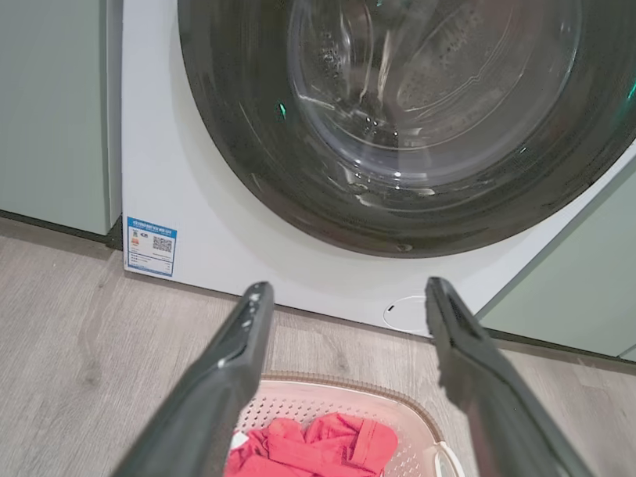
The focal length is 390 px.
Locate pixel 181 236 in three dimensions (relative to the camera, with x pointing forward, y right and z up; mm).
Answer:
(590, -200, 3)

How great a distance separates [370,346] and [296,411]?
26.4 cm

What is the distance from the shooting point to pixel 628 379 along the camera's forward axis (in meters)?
0.911

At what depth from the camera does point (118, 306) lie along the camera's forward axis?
0.640 metres

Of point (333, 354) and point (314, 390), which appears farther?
point (333, 354)

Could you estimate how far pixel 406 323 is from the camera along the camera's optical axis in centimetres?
72.2

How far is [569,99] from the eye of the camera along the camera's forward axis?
0.400m

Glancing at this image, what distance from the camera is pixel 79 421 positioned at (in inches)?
19.84

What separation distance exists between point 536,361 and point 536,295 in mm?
281

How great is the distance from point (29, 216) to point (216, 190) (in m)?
0.300

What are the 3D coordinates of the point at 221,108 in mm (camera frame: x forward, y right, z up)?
(423, -101, 139)

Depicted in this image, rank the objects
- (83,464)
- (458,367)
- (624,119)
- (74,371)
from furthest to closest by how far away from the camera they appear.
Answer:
(74,371) → (83,464) → (624,119) → (458,367)

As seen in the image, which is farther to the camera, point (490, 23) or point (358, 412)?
point (358, 412)

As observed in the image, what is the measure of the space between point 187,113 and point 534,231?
19.77 inches

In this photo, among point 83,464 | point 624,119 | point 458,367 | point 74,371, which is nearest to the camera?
point 458,367

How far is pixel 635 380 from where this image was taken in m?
0.918

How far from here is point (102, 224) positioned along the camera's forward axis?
0.603m

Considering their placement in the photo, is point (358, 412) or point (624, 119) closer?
point (624, 119)

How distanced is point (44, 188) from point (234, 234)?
0.261 m

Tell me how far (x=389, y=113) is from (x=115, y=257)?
0.529 m

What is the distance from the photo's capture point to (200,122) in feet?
1.511

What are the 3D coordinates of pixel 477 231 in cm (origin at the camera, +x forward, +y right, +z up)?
(50.9, 21.9, 1.0)

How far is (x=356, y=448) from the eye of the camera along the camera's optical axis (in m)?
0.477
